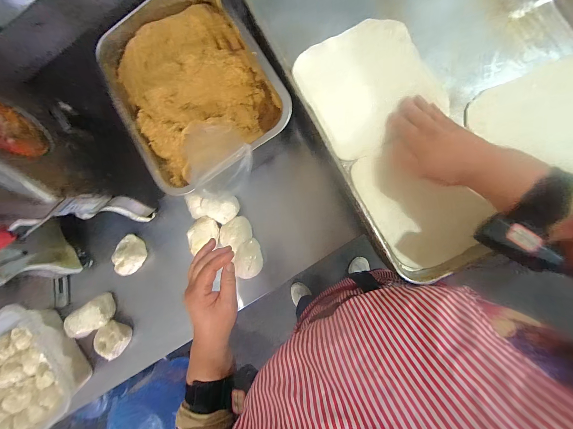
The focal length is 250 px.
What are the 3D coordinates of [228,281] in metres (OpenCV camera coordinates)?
(-0.080, 0.092, 0.343)

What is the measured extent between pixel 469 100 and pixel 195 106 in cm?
44.3

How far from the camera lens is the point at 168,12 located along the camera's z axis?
47.5 centimetres

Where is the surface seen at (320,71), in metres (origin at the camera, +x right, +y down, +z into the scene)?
(0.054, -0.230, 0.403)

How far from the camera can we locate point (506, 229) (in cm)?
26.4

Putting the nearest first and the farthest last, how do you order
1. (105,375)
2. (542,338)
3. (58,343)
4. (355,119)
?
(542,338) < (355,119) < (58,343) < (105,375)

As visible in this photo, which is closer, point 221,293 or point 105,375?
point 221,293

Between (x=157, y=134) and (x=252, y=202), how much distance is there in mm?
220

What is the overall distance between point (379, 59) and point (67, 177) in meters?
0.506

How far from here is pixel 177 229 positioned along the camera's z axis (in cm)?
65.4

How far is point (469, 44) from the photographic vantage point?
38.1 cm

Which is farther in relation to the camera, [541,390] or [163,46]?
[163,46]

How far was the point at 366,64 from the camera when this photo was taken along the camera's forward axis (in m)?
0.403

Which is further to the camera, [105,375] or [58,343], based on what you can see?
[105,375]

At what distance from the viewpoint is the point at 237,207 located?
0.526 meters

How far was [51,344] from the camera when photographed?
1.746 ft

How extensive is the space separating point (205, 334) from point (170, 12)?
0.575 meters

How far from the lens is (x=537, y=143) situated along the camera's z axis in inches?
13.78

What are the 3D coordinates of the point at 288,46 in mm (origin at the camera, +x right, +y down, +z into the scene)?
(4, -282, 420)

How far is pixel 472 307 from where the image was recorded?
0.223 meters

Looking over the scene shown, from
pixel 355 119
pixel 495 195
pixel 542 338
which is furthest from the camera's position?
pixel 355 119

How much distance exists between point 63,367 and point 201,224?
418mm

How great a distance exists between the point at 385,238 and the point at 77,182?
1.543 feet
